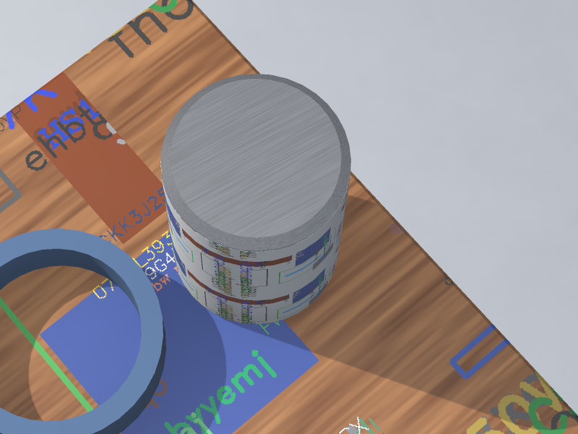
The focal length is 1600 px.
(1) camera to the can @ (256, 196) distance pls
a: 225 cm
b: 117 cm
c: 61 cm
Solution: c
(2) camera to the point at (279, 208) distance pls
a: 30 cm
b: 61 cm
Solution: b
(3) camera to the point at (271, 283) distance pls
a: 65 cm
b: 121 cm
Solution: a
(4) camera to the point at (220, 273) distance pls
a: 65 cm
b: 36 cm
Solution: a
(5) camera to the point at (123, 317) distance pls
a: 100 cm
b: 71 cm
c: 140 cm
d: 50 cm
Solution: b
